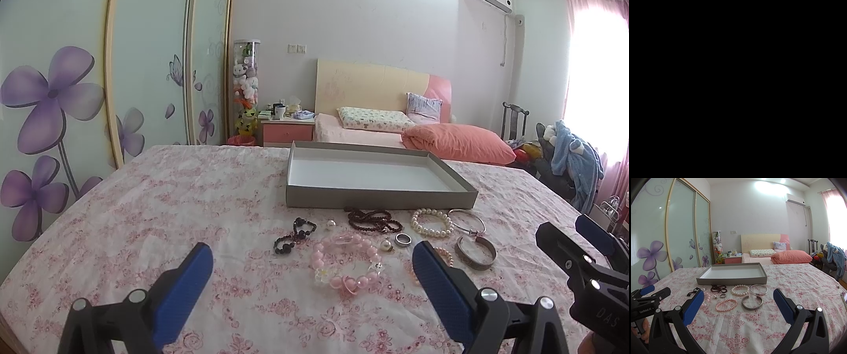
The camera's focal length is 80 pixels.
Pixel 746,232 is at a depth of 2.23m.
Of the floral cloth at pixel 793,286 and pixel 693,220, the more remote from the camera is pixel 693,220.
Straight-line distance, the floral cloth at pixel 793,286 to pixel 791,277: 0.09m.
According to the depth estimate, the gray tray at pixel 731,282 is 0.35m from the camera.
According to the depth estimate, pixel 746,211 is 2.04m from the camera.
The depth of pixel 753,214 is 2.06m.
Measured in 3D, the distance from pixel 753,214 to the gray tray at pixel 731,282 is 2.34m.
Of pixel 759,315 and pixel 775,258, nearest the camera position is pixel 759,315.
